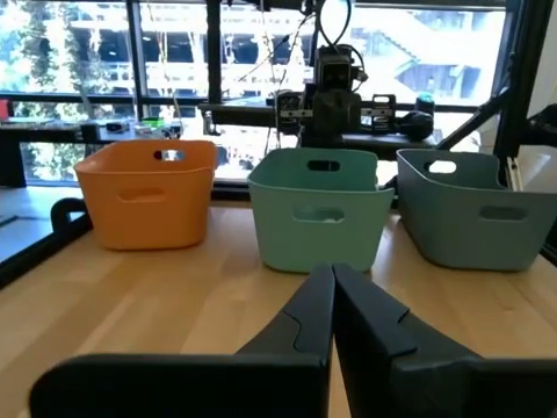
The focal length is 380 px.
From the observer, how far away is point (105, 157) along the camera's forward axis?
0.660 meters

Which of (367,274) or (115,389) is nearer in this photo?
(115,389)

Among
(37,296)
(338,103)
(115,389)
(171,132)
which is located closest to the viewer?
(115,389)

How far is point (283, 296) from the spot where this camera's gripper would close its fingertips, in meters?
0.347

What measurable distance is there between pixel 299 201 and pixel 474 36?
11.026 feet

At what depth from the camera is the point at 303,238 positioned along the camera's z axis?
464 millimetres

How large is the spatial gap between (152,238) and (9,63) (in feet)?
11.567

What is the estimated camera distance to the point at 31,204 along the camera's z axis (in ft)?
10.559

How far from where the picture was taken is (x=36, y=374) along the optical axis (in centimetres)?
32.7

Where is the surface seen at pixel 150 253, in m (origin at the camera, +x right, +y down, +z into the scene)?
(-0.184, 0.065, 0.548)

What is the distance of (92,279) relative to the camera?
0.478 m

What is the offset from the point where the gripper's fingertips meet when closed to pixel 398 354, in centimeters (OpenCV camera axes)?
(0.4, 0.2, -5.1)

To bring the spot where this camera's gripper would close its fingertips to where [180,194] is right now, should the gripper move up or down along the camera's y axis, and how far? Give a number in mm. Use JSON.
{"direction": "up", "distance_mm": 40}

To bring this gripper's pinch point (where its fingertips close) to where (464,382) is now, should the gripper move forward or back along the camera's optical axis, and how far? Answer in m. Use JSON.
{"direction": "back", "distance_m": 0.072}

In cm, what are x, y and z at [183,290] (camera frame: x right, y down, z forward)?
(-11.3, 9.9, 45.6)

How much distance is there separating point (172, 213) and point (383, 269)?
30.2cm

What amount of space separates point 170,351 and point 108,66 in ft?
10.984

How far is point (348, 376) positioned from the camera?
8.3 centimetres

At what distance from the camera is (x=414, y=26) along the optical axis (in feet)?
9.941

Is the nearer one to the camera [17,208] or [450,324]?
[450,324]

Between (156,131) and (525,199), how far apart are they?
215.7cm

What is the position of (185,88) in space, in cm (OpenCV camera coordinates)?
(-78.4, -101.0, 320.3)

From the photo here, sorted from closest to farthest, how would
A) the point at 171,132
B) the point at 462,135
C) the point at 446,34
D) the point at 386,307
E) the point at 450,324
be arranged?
the point at 386,307, the point at 450,324, the point at 462,135, the point at 171,132, the point at 446,34

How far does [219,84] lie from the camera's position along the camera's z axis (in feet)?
4.263

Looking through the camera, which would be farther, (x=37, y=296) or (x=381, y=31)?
(x=381, y=31)

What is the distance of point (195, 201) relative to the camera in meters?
0.537

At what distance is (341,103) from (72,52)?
3.314 metres
